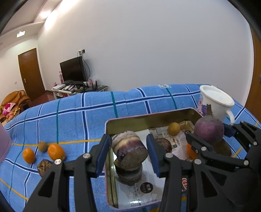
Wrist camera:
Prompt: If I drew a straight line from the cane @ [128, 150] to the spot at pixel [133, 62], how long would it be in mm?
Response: 1226

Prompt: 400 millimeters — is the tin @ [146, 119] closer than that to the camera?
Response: Yes

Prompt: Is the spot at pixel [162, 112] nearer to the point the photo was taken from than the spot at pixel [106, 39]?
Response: Yes

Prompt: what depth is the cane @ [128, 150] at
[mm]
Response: 95

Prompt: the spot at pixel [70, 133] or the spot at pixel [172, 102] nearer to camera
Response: spot at pixel [70, 133]

